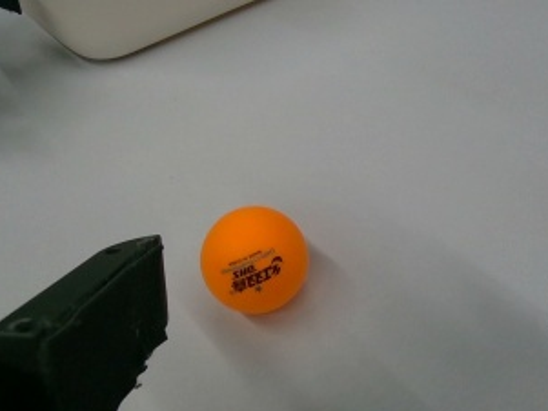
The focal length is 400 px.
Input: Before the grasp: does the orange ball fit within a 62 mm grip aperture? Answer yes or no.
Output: yes
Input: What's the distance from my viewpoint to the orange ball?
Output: 132 mm
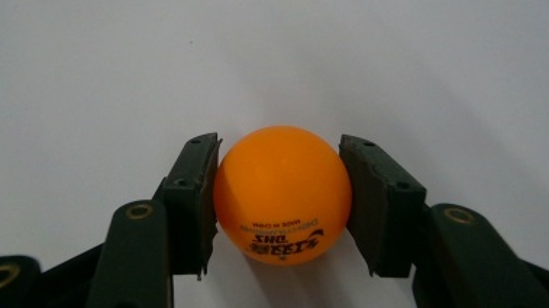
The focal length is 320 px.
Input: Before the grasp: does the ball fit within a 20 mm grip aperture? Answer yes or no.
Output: no
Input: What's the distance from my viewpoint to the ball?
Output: 63 mm
